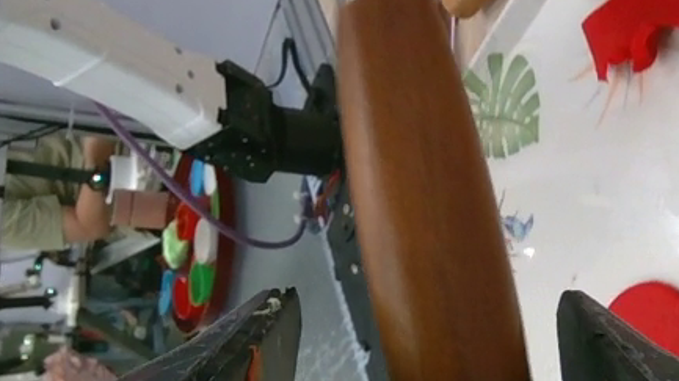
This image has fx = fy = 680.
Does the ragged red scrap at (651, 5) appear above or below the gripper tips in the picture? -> In the picture, the ragged red scrap at (651, 5) is above the gripper tips.
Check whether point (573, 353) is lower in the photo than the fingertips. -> Yes.
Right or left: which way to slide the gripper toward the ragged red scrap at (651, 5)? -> That's right.
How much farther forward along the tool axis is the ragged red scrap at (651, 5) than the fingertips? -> Close to 0.207 m.
